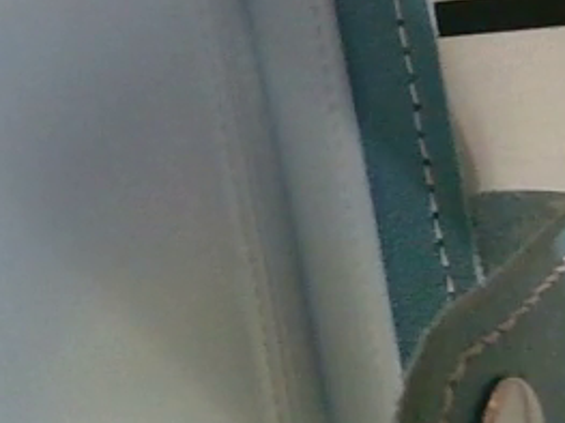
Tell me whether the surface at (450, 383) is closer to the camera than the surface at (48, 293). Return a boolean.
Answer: True
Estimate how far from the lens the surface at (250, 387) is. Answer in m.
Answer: 0.098 m
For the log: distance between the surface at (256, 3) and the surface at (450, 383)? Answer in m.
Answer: 0.047 m
